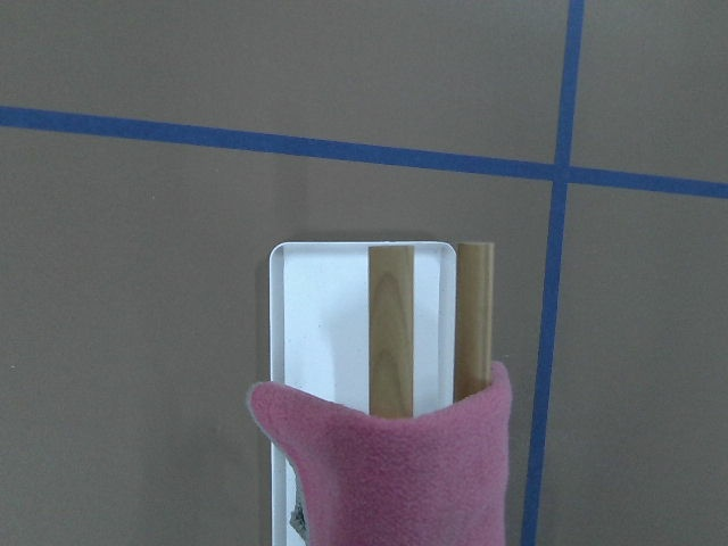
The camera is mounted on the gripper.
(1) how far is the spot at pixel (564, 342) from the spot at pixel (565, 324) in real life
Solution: 0.4 inches
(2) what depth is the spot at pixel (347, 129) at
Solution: 11.5 inches
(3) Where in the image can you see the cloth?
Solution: (398, 479)
